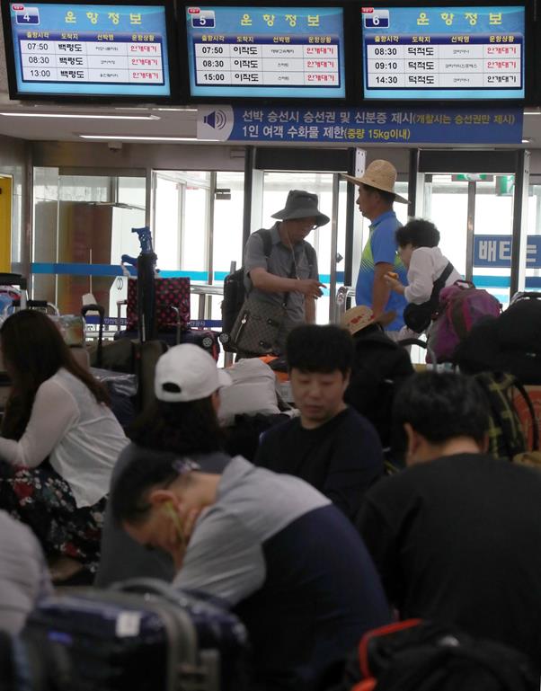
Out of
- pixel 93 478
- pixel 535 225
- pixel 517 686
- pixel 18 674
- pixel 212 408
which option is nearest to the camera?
pixel 18 674

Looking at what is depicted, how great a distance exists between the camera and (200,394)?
5.21 meters

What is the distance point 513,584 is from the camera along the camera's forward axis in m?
3.62

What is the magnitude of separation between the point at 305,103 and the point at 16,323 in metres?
4.25

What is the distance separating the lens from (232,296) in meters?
12.7

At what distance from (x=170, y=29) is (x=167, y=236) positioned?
10.8m

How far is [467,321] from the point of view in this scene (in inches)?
320

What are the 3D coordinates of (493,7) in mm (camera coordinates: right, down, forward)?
(1235, -1868, 10483)

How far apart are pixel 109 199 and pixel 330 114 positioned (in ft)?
36.3

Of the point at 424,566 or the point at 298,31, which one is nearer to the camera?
the point at 424,566

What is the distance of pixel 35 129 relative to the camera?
65.3 ft

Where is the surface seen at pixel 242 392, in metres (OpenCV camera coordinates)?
(-0.12, 0.19, 7.87)

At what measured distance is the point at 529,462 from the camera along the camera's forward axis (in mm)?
5663

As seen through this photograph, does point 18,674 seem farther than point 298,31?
No

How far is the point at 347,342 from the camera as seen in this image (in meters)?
5.59

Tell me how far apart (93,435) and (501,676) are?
4.48 m

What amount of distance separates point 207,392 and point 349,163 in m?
12.8

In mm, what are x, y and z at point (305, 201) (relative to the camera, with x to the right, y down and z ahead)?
(173, -719, 9482)

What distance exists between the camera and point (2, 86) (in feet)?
42.4

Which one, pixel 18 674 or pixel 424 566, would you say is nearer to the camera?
pixel 18 674

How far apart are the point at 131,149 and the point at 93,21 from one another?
1023 centimetres

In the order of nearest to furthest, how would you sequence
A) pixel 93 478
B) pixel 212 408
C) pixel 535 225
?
pixel 212 408 → pixel 93 478 → pixel 535 225

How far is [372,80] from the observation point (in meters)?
10.8
